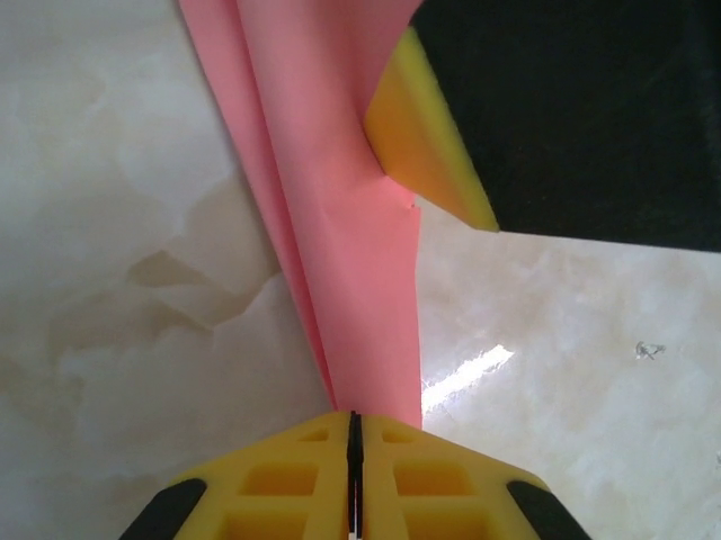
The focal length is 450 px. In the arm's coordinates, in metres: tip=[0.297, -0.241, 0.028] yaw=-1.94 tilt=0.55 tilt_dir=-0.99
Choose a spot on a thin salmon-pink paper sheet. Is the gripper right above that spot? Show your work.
Thin salmon-pink paper sheet: pixel (294, 66)
Going straight down, the gripper lands at: (338, 416)
Offset right in the image ≈ -0.011 m
Offset up in the image ≈ 0.079 m
Image right, in the arm's axes = (cos(yaw), sin(yaw)) = (cos(-1.94), sin(-1.94)) = (-0.361, -0.933)
Image up, in the arm's axes = (-sin(yaw), cos(yaw)) = (0.933, -0.361)
Move = offset right × image right + offset up × image up = -0.011 × (-0.361, -0.933) + 0.079 × (0.933, -0.361) = (0.078, -0.018) m
Goal = tip + move = (0.297, -0.241) + (0.078, -0.018) = (0.375, -0.259) m
Length of the move = √(0.078² + (-0.018)²) = 0.080 m
Lined up (within 0.02 m)? 0.080 ≥ 0.02, so no
